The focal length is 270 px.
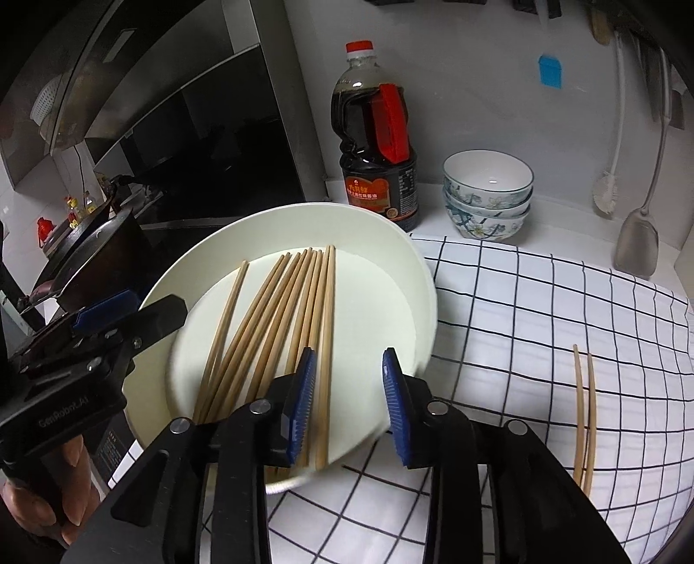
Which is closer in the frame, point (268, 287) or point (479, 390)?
point (479, 390)

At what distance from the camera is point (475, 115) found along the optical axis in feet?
0.890

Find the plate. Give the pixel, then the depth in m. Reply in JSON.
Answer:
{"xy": [416, 269], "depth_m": 0.200}

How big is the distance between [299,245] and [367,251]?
0.090 metres

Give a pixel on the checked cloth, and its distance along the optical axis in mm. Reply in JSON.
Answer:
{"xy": [520, 303], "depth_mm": 239}

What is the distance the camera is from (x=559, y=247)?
289mm

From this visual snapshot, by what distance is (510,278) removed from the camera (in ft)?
0.834

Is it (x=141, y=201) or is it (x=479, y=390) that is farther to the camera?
(x=141, y=201)

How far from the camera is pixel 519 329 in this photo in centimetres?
22.2

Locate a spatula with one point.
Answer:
[637,243]

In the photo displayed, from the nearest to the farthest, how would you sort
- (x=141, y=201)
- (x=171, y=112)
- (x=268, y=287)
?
(x=268, y=287), (x=171, y=112), (x=141, y=201)

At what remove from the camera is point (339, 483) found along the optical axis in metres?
0.164

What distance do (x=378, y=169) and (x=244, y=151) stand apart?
0.733 feet

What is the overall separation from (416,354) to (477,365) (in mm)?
63

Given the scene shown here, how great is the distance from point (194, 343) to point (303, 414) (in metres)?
0.223

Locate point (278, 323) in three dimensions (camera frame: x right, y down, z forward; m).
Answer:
(-0.067, 0.026, 0.248)

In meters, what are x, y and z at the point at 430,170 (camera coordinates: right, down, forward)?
(0.126, -0.192, 0.362)

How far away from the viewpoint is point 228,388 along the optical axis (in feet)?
0.688

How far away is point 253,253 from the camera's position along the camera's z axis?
32.1 centimetres

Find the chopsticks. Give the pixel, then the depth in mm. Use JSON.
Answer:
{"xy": [277, 312], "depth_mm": 255}

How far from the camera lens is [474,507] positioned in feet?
0.131
